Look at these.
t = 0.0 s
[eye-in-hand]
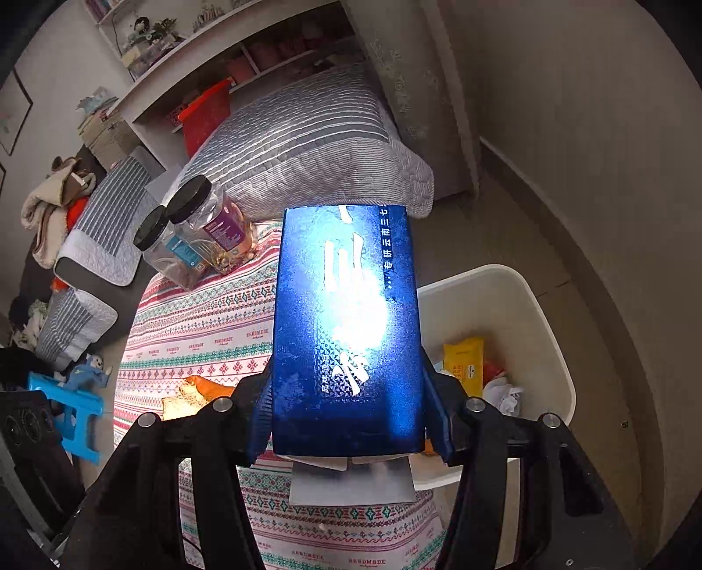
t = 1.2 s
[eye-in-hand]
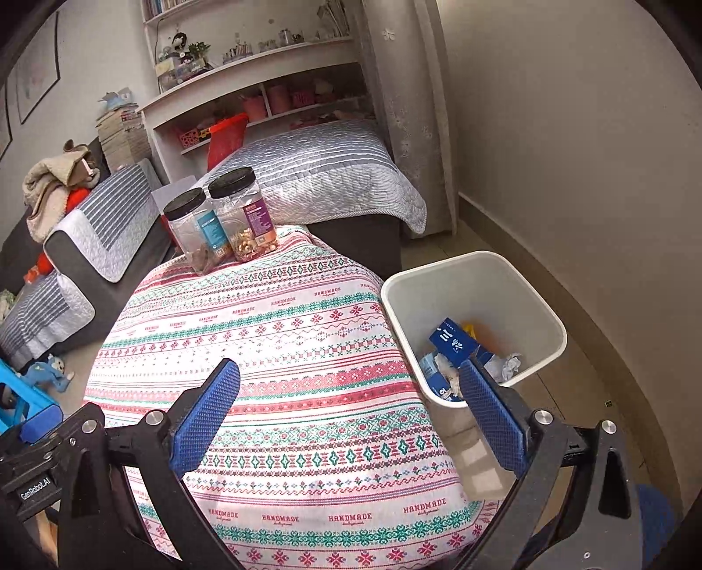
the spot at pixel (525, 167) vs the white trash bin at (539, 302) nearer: The white trash bin at (539, 302)
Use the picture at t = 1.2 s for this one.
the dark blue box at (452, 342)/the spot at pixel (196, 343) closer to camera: The spot at pixel (196, 343)
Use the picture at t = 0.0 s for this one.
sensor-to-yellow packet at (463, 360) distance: 41.1 centimetres
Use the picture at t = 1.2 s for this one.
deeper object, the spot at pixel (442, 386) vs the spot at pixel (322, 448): The spot at pixel (442, 386)
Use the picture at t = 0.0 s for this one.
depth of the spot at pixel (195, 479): 4.4 centimetres
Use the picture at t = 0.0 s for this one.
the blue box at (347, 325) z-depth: 9.8 centimetres
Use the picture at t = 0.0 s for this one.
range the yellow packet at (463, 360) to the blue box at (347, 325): 38.1 centimetres
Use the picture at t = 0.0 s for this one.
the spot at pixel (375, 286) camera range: 10.4 centimetres
